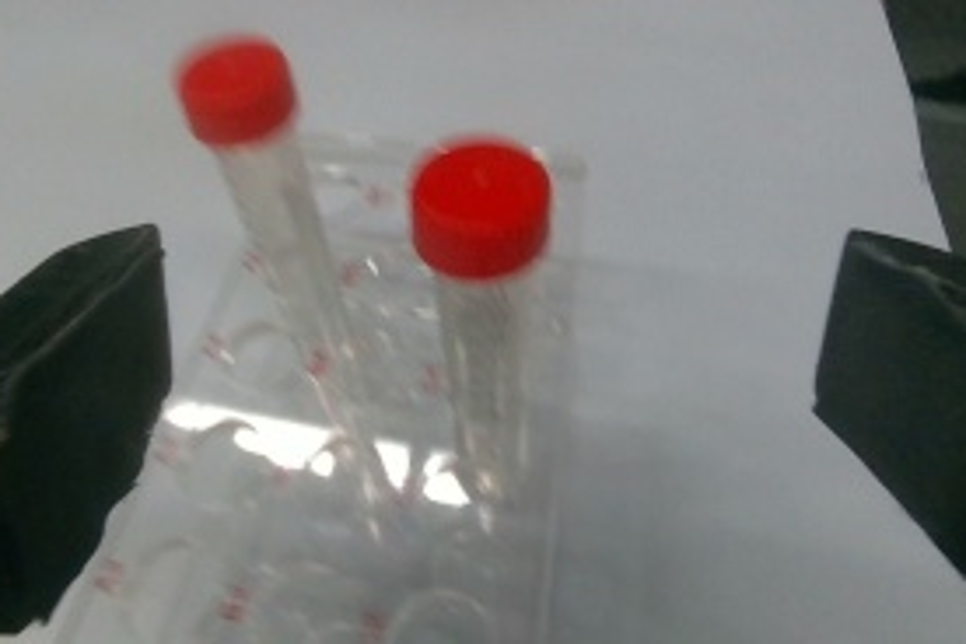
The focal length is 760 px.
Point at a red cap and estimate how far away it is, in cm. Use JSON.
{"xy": [481, 190], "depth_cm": 10.9}
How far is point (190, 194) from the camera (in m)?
0.298
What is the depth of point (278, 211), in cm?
15.3
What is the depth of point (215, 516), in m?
0.209
